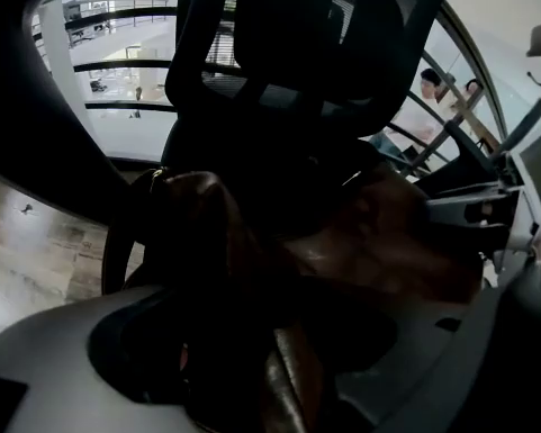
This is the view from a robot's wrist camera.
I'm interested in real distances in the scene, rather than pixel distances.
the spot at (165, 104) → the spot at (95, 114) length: 33.5 centimeters
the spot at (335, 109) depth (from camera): 30.4 centimeters
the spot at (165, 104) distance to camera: 47.7 centimeters
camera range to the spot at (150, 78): 38.7 centimeters
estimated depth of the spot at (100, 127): 42.1 centimeters
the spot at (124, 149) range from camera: 51.3 centimeters
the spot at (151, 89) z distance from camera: 42.5 centimeters
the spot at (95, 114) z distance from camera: 39.2 centimeters
